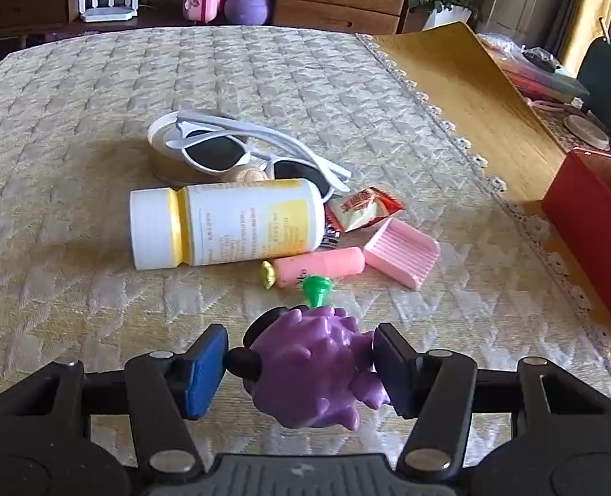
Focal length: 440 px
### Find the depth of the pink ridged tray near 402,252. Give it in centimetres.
28.4cm

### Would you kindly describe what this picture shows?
A black gripper is positioned around a knobbly purple toy on a patterned cloth, with a white and yellow bottle, white-framed sunglasses, a small red wrapped packet and some pink items lying just beyond it.

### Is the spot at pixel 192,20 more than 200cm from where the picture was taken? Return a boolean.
False

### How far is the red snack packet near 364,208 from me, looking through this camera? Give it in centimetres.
28.5cm

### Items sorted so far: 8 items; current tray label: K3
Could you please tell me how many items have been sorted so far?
So far, 8 items have been sorted.

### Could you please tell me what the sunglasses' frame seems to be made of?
The frame appears to be made of white plastic.

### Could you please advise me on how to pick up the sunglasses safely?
Lift them gently by the frame, avoiding pressure on the dark lenses and the thin arms.

